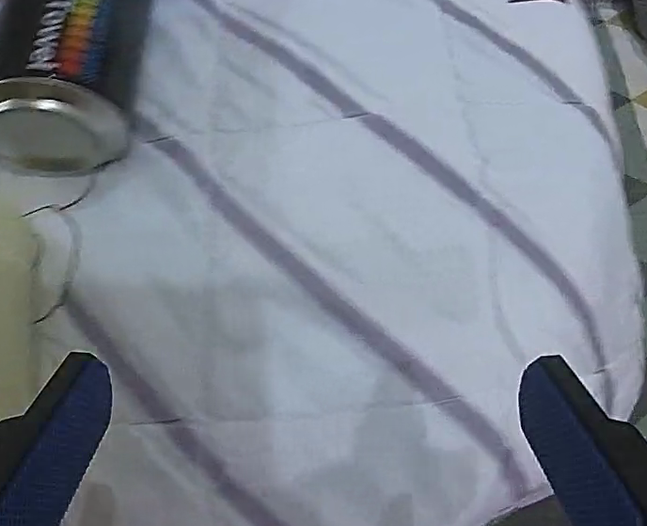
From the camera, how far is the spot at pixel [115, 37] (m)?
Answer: Looks like 0.186 m.
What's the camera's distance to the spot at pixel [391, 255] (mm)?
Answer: Somewhere near 196 mm.
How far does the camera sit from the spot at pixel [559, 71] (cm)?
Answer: Its depth is about 21.9 cm.
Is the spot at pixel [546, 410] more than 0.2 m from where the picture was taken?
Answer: no
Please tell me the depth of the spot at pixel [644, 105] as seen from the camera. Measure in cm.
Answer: Around 57.5 cm.
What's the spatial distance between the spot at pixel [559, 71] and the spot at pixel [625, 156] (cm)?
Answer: Just about 41.0 cm.
